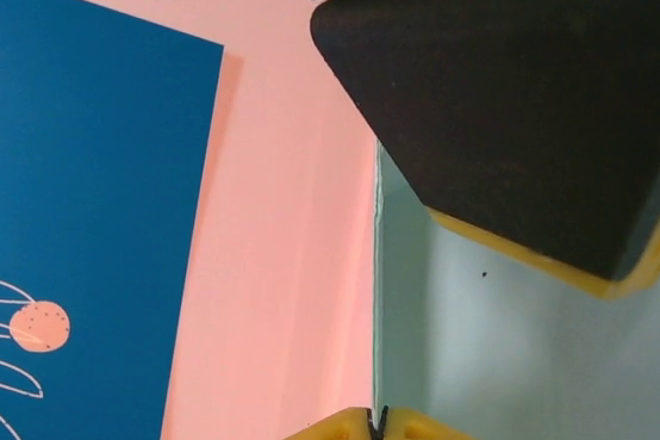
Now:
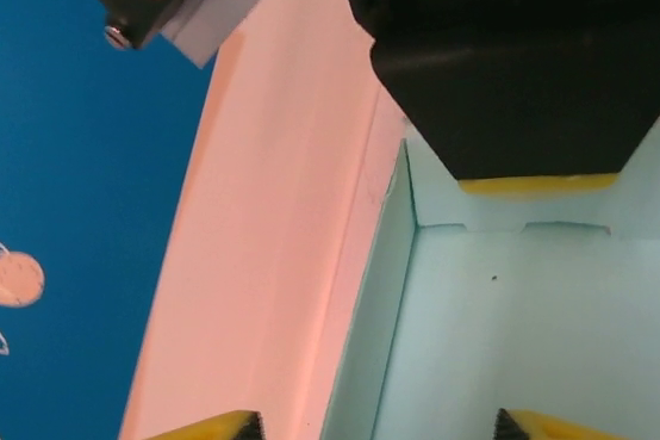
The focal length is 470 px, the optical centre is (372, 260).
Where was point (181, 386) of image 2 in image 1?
[210, 417]
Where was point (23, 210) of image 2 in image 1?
[43, 259]
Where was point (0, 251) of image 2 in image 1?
[27, 301]
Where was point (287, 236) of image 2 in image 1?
[305, 259]
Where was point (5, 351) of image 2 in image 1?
[40, 395]
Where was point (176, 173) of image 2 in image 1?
[188, 207]
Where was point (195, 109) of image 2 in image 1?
[202, 140]
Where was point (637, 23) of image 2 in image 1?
moved
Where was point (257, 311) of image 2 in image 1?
[280, 337]
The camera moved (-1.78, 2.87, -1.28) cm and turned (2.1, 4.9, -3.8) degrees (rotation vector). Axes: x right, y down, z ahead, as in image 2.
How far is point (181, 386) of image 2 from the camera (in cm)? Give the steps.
Match in image 1: (210, 417)
Lens distortion: small
Corrected for the turn = (210, 417) rotated by (-2.1, -4.9, 3.8) degrees = (150, 429)
Parallax in y = 429 - 386 = 43 px
Pixels from centre = 429 - 260 = 169 px
Depth = (focal length · move down - pixels from centre · move ahead) / parallax = (470 · 2.87 - 169 · (-1.28)) / 43 = (1348.9 - (-216.32)) / 43 = 1565.22 / 43 = 36.4 cm
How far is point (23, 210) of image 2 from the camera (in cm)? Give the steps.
Match in image 1: (43, 259)
Lens distortion: small
Corrected for the turn = (43, 259) rotated by (-2.1, -4.9, 3.8) degrees = (-20, 252)
Parallax in x = -20 - 23 = -43 px
Pixels from centre = -20 - 372 = -392 px
Depth = (focal length · move right - pixels from centre · move ahead) / parallax = (470 · (-1.78) - (-392) · (-1.28)) / (-43) = (-836.6 - 501.76) / (-43) = -1338.36 / (-43) = 31.1 cm
